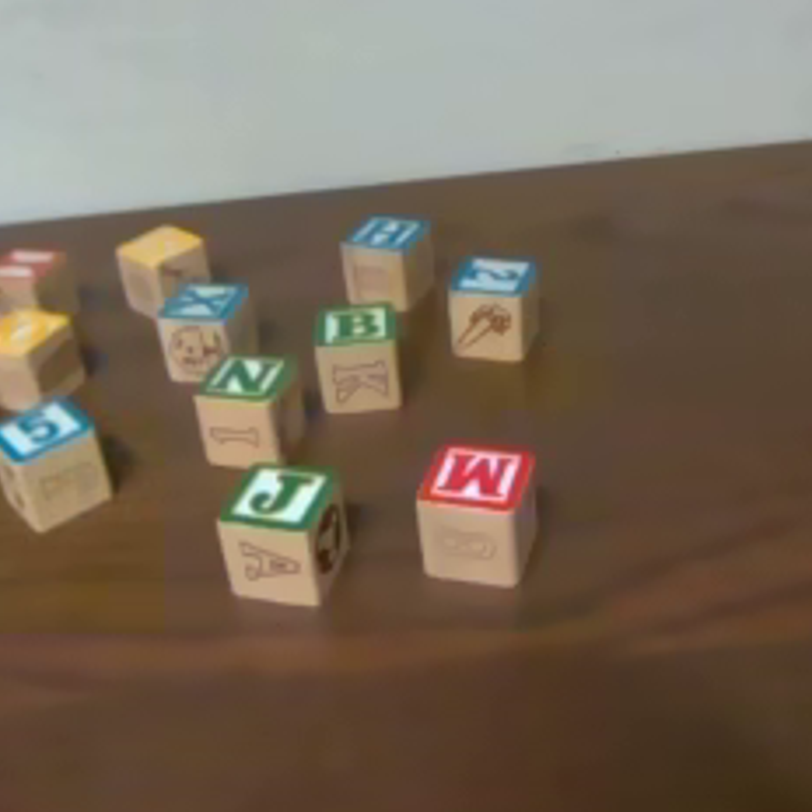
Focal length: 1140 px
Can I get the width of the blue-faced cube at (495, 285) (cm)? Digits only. 3.4
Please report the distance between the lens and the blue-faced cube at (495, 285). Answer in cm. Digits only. 44.0
